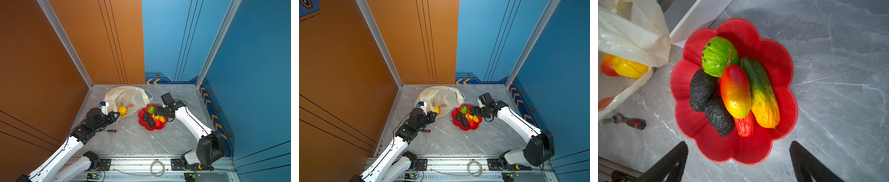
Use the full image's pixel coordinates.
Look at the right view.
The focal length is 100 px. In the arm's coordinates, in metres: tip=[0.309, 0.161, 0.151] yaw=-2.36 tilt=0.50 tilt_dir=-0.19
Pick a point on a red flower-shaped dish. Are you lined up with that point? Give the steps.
Red flower-shaped dish: pixel (779, 47)
Where the gripper would land: (754, 115)
Gap right in the picture ≈ 0.039 m
Gap up in the picture ≈ 0.106 m
Picture right, in the arm's axes = (cos(yaw), sin(yaw)) = (cos(-2.36), sin(-2.36)) = (-0.710, -0.704)
Picture up, in the arm's axes = (-sin(yaw), cos(yaw)) = (0.704, -0.710)
Move = gap right · picture right + gap up · picture up = 0.039 · (-0.710, -0.704) + 0.106 · (0.704, -0.710) = (0.047, -0.103) m
New position = tip + move = (0.309, 0.161) + (0.047, -0.103) = (0.356, 0.058) m
Distance to move = √(0.047² + (-0.103)²) = 0.113 m
Lined up (within 0.02 m)? 0.113 ≥ 0.02, so no
